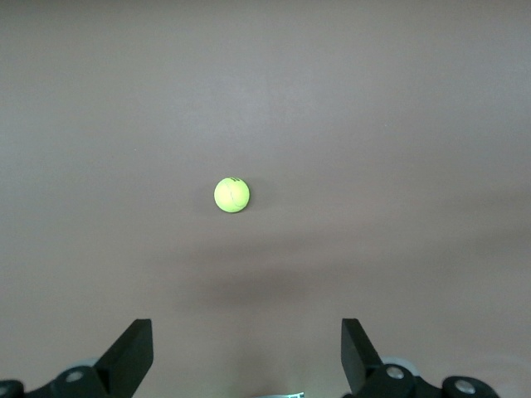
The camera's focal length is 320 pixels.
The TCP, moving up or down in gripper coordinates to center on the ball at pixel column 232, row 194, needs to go 4.0 centimeters up.
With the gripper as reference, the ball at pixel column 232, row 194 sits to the left.
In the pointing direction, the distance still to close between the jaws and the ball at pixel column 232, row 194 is 42.5 centimeters.
